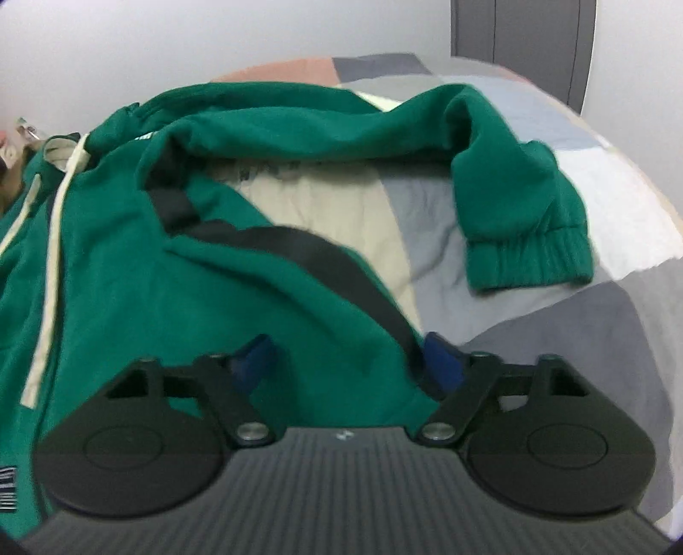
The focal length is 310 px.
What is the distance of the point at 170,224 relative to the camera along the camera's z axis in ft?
0.769

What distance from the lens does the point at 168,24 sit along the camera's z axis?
103.1 cm

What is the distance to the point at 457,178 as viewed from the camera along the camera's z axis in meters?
0.177

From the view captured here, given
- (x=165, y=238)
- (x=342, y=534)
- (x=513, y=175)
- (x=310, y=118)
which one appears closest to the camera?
(x=342, y=534)

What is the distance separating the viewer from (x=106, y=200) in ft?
0.860

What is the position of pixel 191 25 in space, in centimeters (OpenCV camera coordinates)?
(-73.7, -115.7, 107.8)

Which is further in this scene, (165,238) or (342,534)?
(165,238)

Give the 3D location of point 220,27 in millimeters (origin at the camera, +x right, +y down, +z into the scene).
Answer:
(-590, -1145, 1131)

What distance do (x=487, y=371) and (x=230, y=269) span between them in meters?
0.143

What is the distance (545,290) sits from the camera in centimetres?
17.7

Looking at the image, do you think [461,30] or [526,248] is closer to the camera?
[526,248]

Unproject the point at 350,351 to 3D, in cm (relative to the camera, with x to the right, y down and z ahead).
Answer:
(0.3, 3.9, 13.8)

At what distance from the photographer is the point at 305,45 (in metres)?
1.293

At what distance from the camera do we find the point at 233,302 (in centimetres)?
17.1

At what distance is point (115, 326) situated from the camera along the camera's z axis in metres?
0.195

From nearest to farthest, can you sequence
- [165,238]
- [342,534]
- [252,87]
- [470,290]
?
[342,534] → [470,290] → [165,238] → [252,87]

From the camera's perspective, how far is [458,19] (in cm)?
118.8

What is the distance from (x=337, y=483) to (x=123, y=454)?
4.1 centimetres

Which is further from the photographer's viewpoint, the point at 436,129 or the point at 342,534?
the point at 436,129

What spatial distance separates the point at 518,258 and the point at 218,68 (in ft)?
5.430

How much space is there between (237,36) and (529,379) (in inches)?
66.67

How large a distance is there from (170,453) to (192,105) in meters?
0.419

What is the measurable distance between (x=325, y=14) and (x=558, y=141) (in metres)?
1.425
